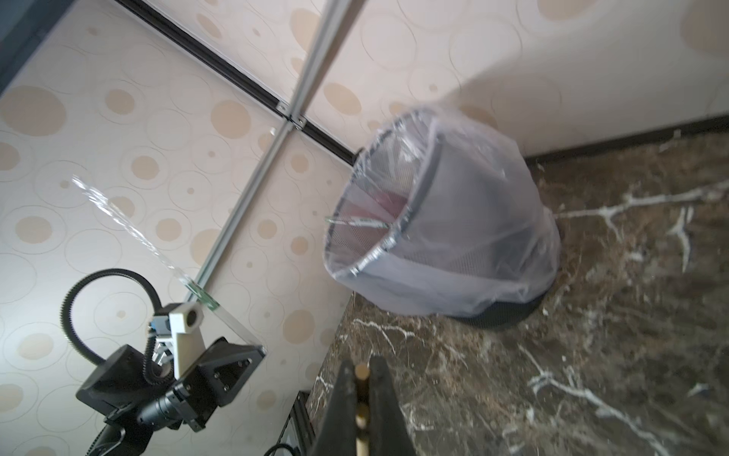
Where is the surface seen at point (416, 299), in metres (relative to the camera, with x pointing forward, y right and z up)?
(0.305, 0.064, -0.081)

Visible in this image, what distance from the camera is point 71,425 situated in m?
0.61

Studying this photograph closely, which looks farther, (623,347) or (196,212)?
(196,212)

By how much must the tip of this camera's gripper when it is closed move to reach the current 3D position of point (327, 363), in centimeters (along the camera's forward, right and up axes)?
(67.8, -10.8, -33.6)

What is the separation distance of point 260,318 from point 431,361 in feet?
1.80

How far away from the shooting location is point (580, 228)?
36.1 cm

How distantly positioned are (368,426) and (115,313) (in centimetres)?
86.3

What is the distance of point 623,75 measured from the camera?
0.33 m

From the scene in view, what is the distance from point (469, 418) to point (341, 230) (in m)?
0.32

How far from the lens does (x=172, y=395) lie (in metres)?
0.31

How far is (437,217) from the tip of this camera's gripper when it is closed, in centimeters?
17.3

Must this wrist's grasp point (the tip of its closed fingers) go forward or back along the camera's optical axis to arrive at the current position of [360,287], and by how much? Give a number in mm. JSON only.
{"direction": "forward", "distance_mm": 209}

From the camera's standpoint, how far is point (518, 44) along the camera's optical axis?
353mm

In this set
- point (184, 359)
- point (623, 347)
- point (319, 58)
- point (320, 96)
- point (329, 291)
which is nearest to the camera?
point (623, 347)

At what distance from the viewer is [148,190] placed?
2.190 ft

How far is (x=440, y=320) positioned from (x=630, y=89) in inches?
16.74

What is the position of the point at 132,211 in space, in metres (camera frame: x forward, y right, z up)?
(0.654, -0.594, 0.036)

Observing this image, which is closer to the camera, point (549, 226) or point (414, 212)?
point (414, 212)

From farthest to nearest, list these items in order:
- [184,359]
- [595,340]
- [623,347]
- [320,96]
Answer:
[320,96] → [184,359] → [595,340] → [623,347]

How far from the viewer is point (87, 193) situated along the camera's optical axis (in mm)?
617

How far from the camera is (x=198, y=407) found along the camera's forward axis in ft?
1.05

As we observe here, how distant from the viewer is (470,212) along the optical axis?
248mm

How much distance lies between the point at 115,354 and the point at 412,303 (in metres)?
0.41

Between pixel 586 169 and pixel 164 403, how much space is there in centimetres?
67.5

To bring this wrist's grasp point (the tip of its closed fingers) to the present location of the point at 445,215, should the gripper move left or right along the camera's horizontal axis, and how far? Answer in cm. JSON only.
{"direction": "right", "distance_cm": 7.8}

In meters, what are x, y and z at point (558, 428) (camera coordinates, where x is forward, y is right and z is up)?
(0.290, 0.223, -0.215)

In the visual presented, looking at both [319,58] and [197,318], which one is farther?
[319,58]
